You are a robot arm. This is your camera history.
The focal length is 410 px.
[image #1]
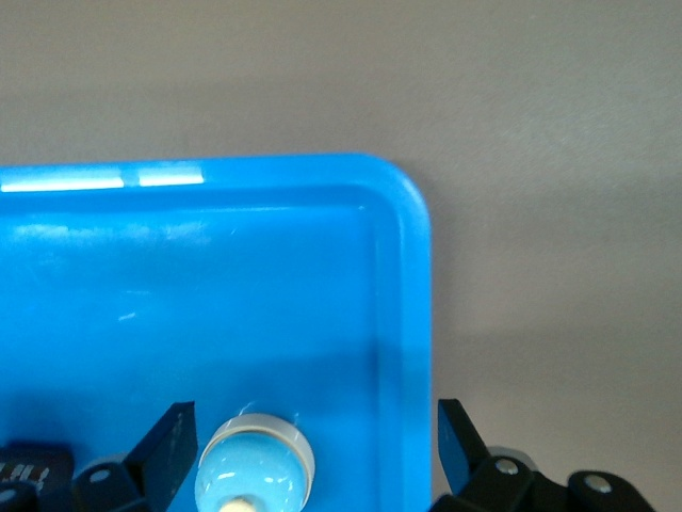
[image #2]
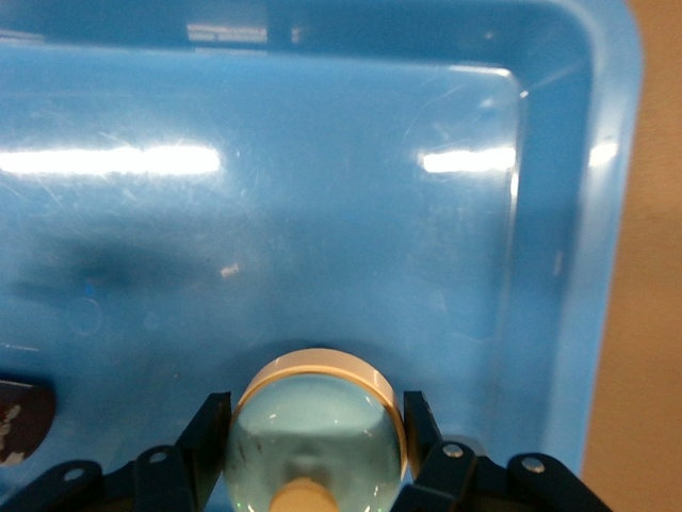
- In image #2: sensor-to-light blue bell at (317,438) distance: 124 mm
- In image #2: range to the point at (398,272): 164 mm
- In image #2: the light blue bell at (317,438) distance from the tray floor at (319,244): 72 mm
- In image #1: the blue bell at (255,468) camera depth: 210 mm
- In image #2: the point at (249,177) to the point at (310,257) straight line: 39 mm
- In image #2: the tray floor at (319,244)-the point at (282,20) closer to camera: the point at (282,20)
